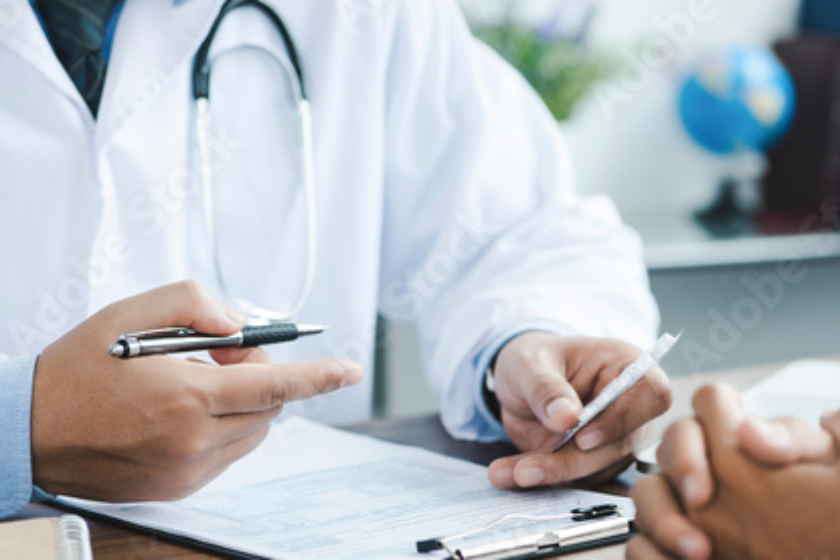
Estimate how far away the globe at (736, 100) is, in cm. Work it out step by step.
Edge pixels: (677, 100), (796, 100)
Actual size ≈ 27.6 cm
Size in pixels = 796 - 677 = 119 px
Focal length ≈ 1130 px
Distance = focal length * actual size / size in pixels = 1130 * 27.6 / 119 = 262.1 cm
